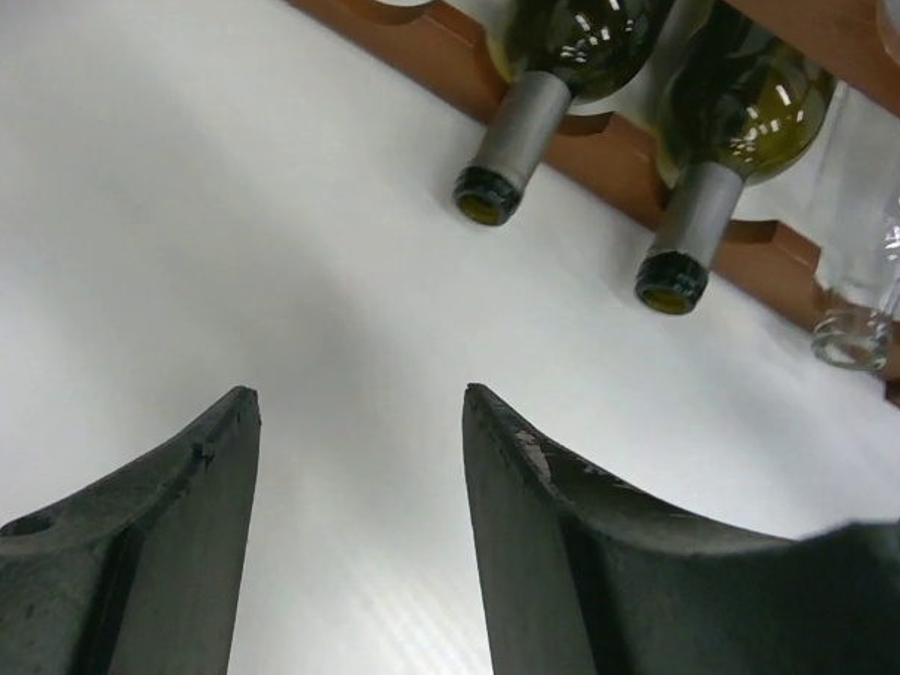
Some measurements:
Swiping the bottle at (574, 36) away from the gripper: left or right, from the camera's view? Right.
Which side edge of the frame is the reddish-brown wine rack at (810, 0) farthest from: left or right? Left.
